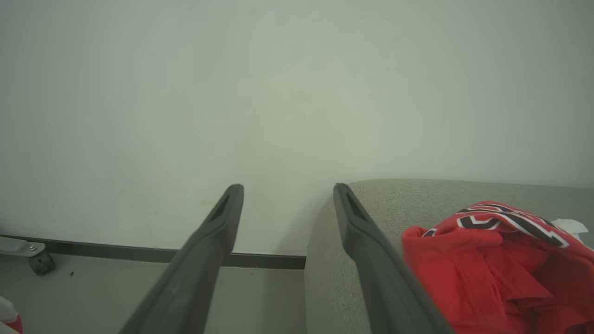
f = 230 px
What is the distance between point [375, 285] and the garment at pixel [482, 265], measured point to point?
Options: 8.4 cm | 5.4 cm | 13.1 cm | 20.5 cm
13.1 cm

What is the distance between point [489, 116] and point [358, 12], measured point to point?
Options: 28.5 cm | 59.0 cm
28.5 cm

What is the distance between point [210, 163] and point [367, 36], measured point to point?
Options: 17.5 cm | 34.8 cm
34.8 cm

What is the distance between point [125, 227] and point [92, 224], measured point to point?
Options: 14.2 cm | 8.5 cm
8.5 cm

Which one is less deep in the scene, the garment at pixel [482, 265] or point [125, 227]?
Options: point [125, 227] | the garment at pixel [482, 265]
the garment at pixel [482, 265]

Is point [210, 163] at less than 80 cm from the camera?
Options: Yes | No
Yes

